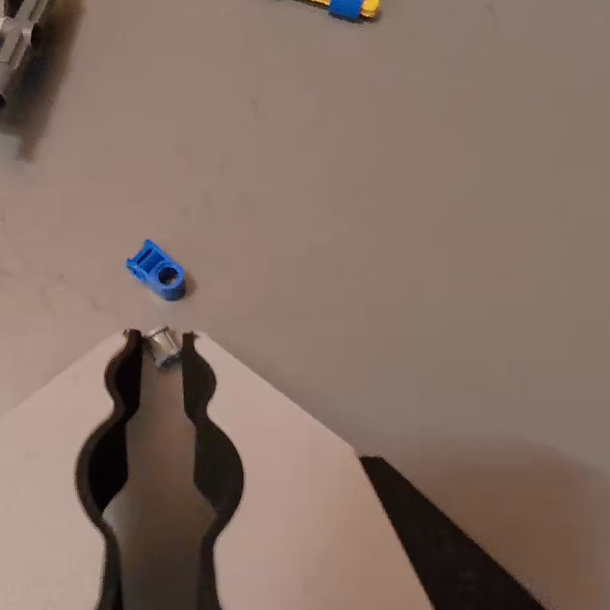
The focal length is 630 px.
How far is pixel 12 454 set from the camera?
0.086m

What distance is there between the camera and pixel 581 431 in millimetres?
158

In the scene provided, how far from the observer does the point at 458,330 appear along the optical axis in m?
0.162

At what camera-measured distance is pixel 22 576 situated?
6.6 centimetres

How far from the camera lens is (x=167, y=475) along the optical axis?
0.461 ft

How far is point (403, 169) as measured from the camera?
17.5 cm
